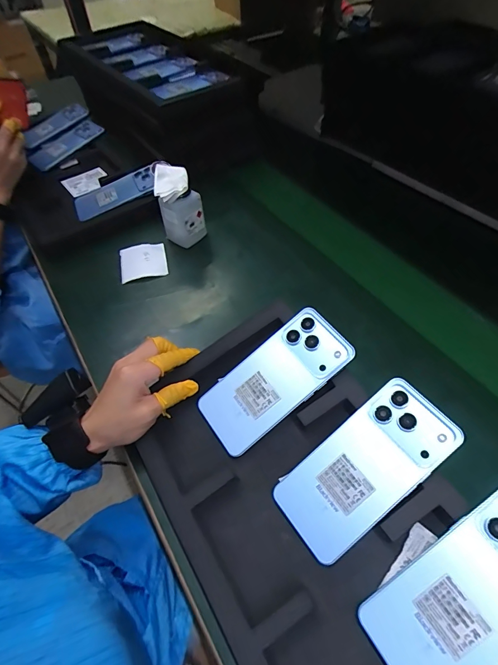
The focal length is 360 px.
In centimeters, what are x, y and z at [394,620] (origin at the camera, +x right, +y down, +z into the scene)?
(11.0, 21.6, 27.0)

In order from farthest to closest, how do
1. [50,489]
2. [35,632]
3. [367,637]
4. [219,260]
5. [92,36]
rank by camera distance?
[92,36], [219,260], [50,489], [367,637], [35,632]

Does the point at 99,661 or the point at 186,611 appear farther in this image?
the point at 186,611

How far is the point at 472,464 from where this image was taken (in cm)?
33.2

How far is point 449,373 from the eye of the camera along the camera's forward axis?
0.426 m

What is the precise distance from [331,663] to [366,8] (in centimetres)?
166.0

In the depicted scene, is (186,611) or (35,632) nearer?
(35,632)

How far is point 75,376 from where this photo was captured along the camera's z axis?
14.79 inches

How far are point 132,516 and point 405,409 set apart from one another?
412 mm

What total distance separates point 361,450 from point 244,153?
1.951 feet

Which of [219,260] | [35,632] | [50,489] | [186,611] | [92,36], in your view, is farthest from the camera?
[92,36]

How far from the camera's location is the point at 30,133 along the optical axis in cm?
74.0

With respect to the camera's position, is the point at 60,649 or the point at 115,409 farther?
the point at 115,409

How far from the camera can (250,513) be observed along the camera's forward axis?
1.100ft

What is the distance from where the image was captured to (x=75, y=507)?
730 mm

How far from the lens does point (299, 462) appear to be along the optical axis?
0.340 metres

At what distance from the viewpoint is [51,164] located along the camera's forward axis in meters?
0.700

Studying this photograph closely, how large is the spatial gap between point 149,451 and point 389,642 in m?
0.253

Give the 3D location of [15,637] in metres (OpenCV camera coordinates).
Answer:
(-0.130, 0.170, 0.200)

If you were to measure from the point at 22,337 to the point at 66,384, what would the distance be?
0.428m

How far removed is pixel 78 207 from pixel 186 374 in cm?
42.4

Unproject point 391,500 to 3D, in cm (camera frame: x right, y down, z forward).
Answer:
(12.0, 14.2, 30.3)

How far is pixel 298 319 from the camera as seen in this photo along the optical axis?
38.7 cm
